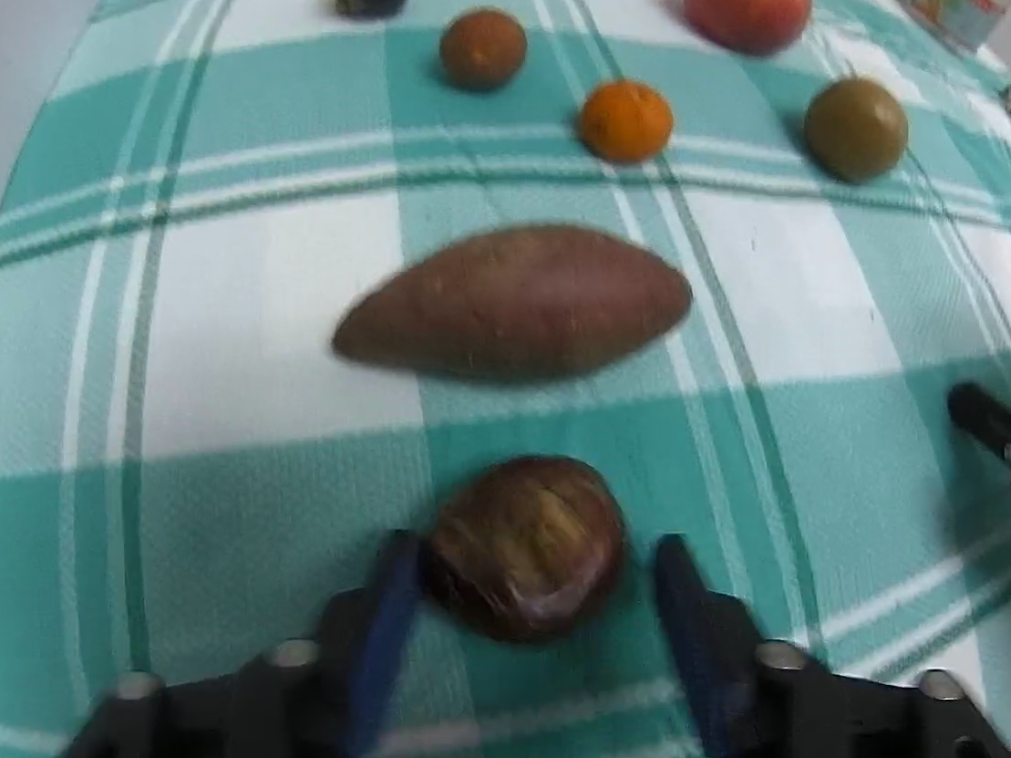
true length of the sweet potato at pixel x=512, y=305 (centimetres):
8.2
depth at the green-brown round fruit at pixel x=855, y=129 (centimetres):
18.6
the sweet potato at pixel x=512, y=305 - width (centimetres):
3.6
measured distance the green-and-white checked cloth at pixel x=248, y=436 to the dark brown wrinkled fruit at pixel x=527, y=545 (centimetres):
7.5
